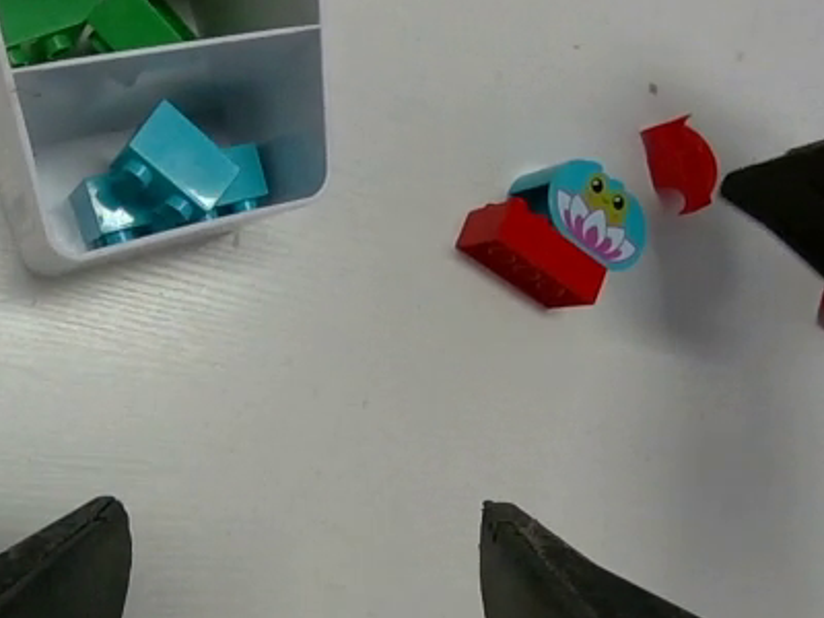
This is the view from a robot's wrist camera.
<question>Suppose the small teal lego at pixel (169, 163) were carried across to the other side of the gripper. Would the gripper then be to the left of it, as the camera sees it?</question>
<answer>yes</answer>
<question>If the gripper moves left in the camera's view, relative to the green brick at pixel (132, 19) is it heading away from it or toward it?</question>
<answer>toward it</answer>
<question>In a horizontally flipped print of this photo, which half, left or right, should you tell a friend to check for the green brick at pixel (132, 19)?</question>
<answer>right</answer>
